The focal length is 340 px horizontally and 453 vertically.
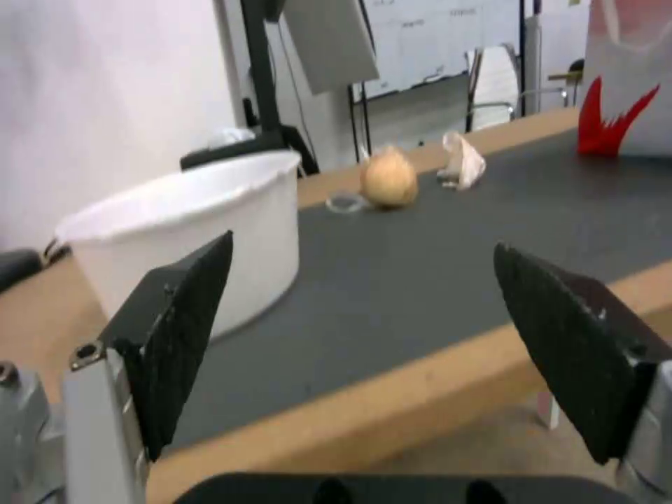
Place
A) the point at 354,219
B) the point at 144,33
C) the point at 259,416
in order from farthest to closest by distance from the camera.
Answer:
the point at 144,33 → the point at 354,219 → the point at 259,416

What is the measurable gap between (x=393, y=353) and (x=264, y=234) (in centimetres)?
12.9

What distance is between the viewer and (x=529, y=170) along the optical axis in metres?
0.511

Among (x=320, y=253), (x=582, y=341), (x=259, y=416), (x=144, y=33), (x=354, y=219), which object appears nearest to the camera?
(x=582, y=341)

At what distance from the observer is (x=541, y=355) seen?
3.85 inches

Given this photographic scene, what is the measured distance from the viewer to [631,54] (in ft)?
1.390

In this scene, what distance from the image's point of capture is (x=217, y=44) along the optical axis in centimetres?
72.8

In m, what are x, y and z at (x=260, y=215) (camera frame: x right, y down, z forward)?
(-0.061, -0.023, 0.279)

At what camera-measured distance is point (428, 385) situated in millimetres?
208

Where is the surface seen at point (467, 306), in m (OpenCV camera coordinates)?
(0.103, 0.031, 0.263)

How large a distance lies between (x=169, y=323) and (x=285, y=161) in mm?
314

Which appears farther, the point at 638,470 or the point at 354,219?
the point at 354,219

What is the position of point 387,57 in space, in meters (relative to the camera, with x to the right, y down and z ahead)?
(0.436, -1.233, 2.843)

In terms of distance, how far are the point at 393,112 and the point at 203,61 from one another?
2.640 metres

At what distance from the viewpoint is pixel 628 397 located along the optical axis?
71mm

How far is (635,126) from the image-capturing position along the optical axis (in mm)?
444

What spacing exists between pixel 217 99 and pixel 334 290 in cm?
57.5

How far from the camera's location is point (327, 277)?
1.135 ft

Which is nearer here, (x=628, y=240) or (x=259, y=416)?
(x=259, y=416)

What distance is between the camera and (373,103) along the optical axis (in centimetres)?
307.8

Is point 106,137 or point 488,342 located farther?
point 106,137

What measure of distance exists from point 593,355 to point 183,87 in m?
0.811

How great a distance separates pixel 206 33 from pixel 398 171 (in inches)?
20.16
